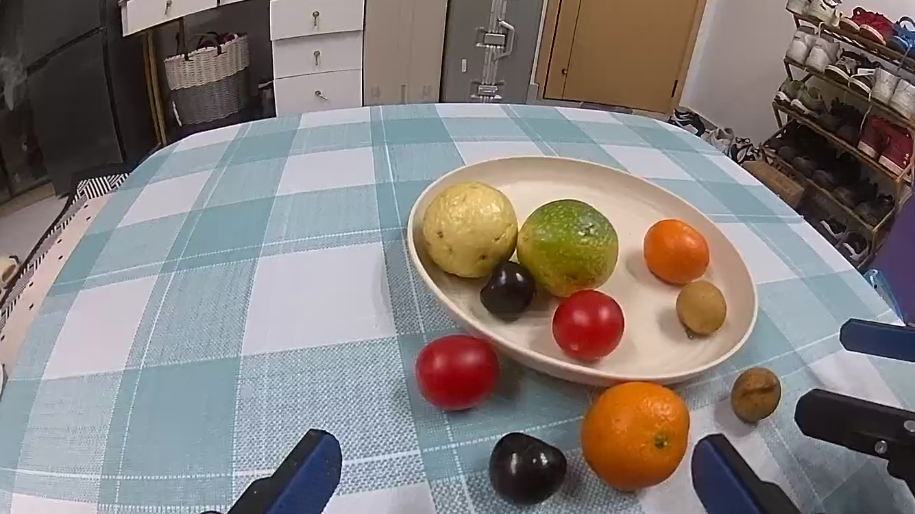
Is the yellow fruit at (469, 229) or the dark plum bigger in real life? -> yellow fruit
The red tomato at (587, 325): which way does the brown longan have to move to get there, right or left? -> left
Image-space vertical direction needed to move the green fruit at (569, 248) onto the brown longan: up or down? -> down
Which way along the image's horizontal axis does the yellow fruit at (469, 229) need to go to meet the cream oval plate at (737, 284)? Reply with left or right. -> right
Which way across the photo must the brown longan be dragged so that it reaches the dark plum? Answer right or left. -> left
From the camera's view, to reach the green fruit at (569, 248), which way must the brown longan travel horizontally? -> left
